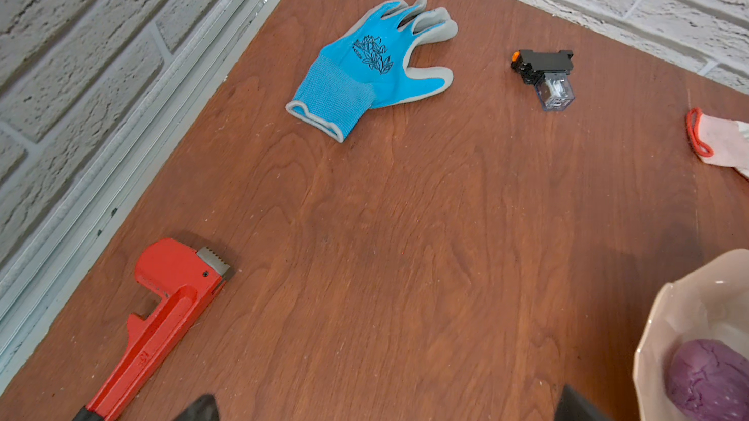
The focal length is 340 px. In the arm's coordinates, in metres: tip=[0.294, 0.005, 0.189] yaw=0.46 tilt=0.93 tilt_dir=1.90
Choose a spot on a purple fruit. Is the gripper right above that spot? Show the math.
Purple fruit: pixel (714, 382)
Spot straight below the gripper: (349, 390)
Error right in the image ≈ 0.260 m
Error up in the image ≈ 0.005 m
Image right, in the arm's axes = (cos(yaw), sin(yaw)) = (cos(0.46), sin(0.46)) = (0.896, 0.444)
Image up, in the arm's axes = (-sin(yaw), cos(yaw)) = (-0.444, 0.896)
Move = error right * image right + error up * image up = 0.260 * (0.896, 0.444) + 0.005 * (-0.444, 0.896) = (0.231, 0.120) m
Target = tip + move = (0.294, 0.005) + (0.231, 0.120) = (0.525, 0.125) m
Length of the move = sqrt(0.231^2 + 0.120^2) = 0.260 m
Lined up (within 0.02 m)? 0.260 >= 0.02, so no
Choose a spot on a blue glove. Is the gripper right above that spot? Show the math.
Blue glove: pixel (355, 79)
Spot straight below the gripper: (349, 390)
Error right in the image ≈ -0.010 m
Error up in the image ≈ 0.270 m
Image right, in the arm's axes = (cos(yaw), sin(yaw)) = (cos(0.46), sin(0.46)) = (0.896, 0.444)
Image up, in the arm's axes = (-sin(yaw), cos(yaw)) = (-0.444, 0.896)
Move = error right * image right + error up * image up = -0.010 * (0.896, 0.444) + 0.270 * (-0.444, 0.896) = (-0.129, 0.237) m
Target = tip + move = (0.294, 0.005) + (-0.129, 0.237) = (0.165, 0.242) m
Length of the move = sqrt((-0.129)^2 + 0.237^2) = 0.270 m
Lined up (within 0.02 m)? 0.270 >= 0.02, so no
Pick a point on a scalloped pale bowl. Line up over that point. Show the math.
Scalloped pale bowl: pixel (724, 301)
Spot straight below the gripper: (349, 390)
Error right in the image ≈ 0.324 m
Error up in the image ≈ 0.065 m
Image right, in the arm's axes = (cos(yaw), sin(yaw)) = (cos(0.46), sin(0.46)) = (0.896, 0.444)
Image up, in the arm's axes = (-sin(yaw), cos(yaw)) = (-0.444, 0.896)
Move = error right * image right + error up * image up = 0.324 * (0.896, 0.444) + 0.065 * (-0.444, 0.896) = (0.261, 0.202) m
Target = tip + move = (0.294, 0.005) + (0.261, 0.202) = (0.555, 0.207) m
Length of the move = sqrt(0.261^2 + 0.202^2) = 0.330 m
Lined up to begin with (within 0.02 m)? 0.330 >= 0.02, so no
